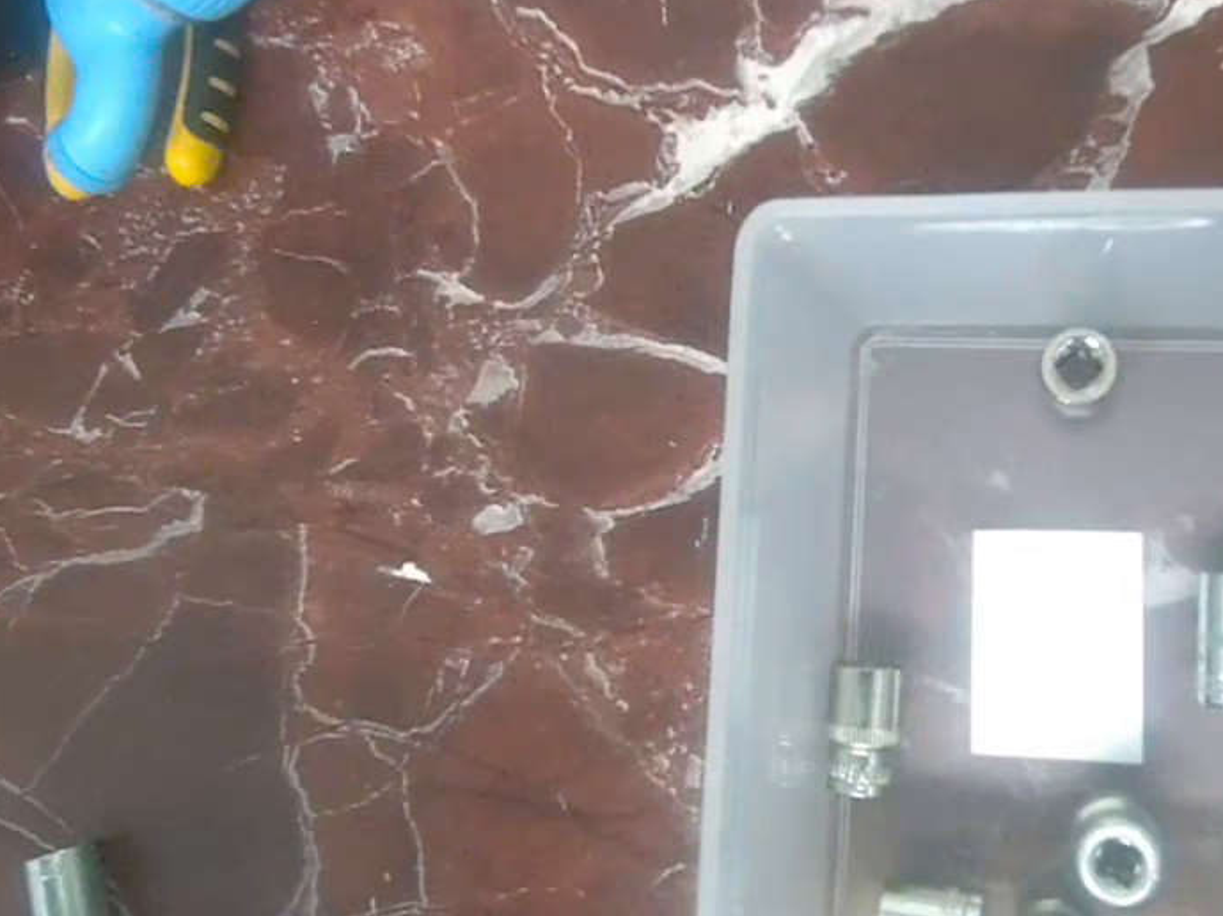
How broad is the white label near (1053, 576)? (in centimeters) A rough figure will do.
4
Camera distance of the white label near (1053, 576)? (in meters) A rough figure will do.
0.26
